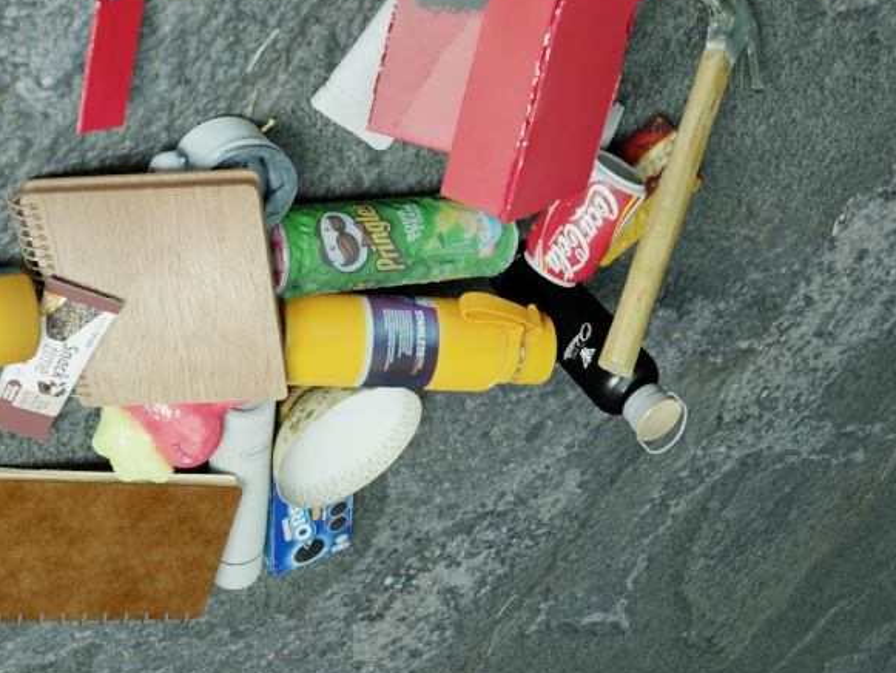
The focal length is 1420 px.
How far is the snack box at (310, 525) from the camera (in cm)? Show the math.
Edge pixels: (278, 488), (278, 575)
True size across the line of sight ≈ 8.0 cm
Size in pixels = 575 - 488 = 87 px
Depth = focal length × true size / size in pixels = 1420 × 8.0 / 87 = 130.6 cm
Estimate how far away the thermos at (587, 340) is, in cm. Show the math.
Edge pixels: (512, 263), (679, 441)
True size across the line of sight ≈ 20.5 cm
Size in pixels = √((679 - 512)² + (441 - 263)²) = 244 px
Depth = focal length × true size / size in pixels = 1420 × 20.5 / 244 = 119.3 cm
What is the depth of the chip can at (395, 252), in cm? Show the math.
Edge pixels: (271, 254), (517, 227)
True size across the line of sight ≈ 19.4 cm
Size in pixels = √((517 - 271)² + (254 - 227)²) = 247 px
Depth = focal length × true size / size in pixels = 1420 × 19.4 / 247 = 111.5 cm
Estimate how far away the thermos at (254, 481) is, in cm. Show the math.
Edge pixels: (243, 404), (233, 590)
True size across the line of sight ≈ 16.0 cm
Size in pixels = √((243 - 233)² + (590 - 404)²) = 186 px
Depth = focal length × true size / size in pixels = 1420 × 16.0 / 186 = 122.2 cm
